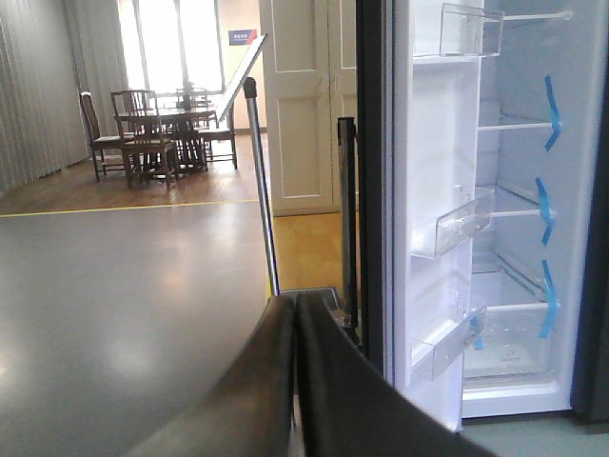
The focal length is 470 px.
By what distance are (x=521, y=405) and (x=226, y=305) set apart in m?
1.312

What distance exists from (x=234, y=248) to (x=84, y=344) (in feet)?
3.863

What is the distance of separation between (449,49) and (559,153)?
58.3cm

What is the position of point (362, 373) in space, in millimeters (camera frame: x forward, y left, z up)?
(80, -12, -28)

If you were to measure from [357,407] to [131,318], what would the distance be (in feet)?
7.579

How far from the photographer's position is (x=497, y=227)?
5.512 feet

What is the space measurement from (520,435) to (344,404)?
5.024 ft

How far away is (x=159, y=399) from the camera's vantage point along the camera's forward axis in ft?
5.267

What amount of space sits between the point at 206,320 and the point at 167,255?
3.214 feet

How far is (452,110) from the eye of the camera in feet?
3.373

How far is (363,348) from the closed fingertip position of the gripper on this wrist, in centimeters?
97.1

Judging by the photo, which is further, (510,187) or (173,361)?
(173,361)

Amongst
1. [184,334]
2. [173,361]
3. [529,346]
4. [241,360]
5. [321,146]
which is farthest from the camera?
[321,146]

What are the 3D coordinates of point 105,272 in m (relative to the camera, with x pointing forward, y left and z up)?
(2.790, 1.108, -0.383)

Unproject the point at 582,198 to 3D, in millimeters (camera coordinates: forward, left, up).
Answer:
(1235, -752, 24)

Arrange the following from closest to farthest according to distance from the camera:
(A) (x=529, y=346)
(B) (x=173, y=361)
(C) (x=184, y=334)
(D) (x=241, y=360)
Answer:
(D) (x=241, y=360), (A) (x=529, y=346), (B) (x=173, y=361), (C) (x=184, y=334)

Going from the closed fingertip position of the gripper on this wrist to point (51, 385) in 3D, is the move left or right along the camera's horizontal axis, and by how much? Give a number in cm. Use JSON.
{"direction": "left", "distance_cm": 88.1}

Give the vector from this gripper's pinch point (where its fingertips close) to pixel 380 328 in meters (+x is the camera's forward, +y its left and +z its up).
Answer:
(0.834, -0.175, -0.215)

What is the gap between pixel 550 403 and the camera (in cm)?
138.7

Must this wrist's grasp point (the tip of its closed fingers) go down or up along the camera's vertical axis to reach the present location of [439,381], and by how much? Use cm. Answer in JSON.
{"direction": "down", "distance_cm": 39.8}

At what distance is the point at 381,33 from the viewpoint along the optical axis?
823mm

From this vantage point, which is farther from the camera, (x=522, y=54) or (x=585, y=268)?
(x=522, y=54)

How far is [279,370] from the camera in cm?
8.1

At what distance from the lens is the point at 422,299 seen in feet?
3.385

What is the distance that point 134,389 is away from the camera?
1.671 meters

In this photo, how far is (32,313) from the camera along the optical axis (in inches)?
91.88

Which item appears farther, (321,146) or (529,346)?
(321,146)
